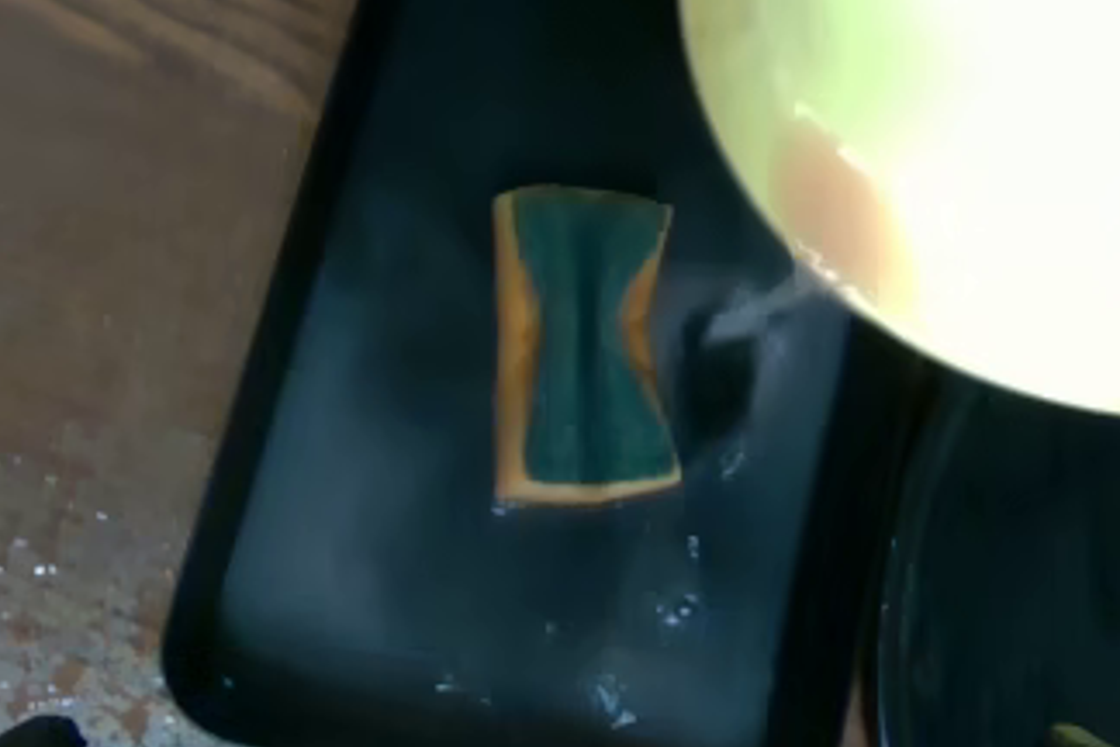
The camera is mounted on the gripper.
| the sponge seen at (582, 440) aperture needed | 0.044m |
| the sponge seen at (582, 440) overall length | 0.092m |
| the tray seen at (582, 662) range from camera | 0.343m |
